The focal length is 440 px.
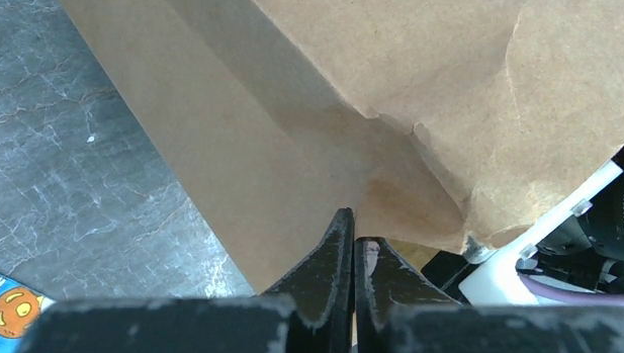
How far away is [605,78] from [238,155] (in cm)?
12.6

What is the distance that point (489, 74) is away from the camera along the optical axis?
0.369ft

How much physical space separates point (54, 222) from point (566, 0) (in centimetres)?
32.5

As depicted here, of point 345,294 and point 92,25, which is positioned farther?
point 92,25

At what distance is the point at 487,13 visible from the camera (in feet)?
0.403

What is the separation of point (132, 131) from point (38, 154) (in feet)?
0.190

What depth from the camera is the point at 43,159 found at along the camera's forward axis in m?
0.305

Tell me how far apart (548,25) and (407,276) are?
0.090m

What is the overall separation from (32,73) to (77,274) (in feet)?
0.454

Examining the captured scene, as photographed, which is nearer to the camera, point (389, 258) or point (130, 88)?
point (389, 258)

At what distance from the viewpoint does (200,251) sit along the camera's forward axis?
370 millimetres

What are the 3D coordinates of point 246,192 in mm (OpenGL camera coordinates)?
(-25, -6, -176)

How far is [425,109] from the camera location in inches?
4.27

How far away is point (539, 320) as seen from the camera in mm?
31

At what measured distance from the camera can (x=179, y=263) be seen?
0.362 m

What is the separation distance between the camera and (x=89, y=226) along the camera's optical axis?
1.066 feet

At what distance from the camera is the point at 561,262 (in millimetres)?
240

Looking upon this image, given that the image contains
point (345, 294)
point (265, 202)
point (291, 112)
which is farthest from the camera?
point (265, 202)

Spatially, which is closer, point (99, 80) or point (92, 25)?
point (92, 25)

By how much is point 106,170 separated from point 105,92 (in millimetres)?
55

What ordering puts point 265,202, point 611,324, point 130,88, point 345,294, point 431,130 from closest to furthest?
point 611,324 < point 345,294 < point 431,130 < point 265,202 < point 130,88

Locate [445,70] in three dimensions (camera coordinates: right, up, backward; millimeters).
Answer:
(36, 29, -114)

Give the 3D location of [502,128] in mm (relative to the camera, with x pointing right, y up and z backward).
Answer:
(48, 12, -105)
